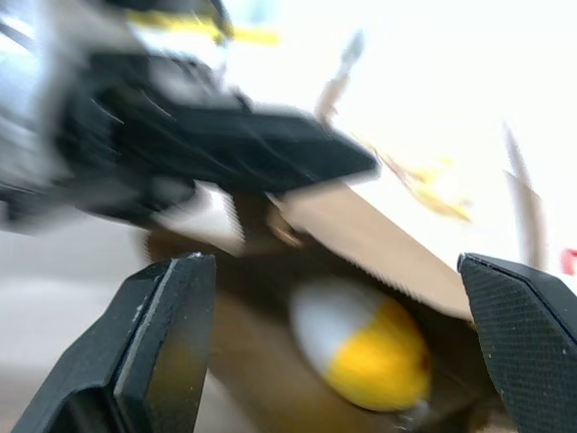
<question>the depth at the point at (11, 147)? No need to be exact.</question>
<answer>12 centimetres.</answer>
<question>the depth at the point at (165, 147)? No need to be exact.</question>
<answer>12 centimetres.</answer>
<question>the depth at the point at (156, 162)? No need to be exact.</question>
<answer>12 centimetres.</answer>
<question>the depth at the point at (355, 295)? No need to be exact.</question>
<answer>22 centimetres.</answer>
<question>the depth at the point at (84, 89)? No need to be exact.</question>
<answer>11 centimetres.</answer>
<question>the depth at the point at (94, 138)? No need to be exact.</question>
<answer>11 centimetres.</answer>
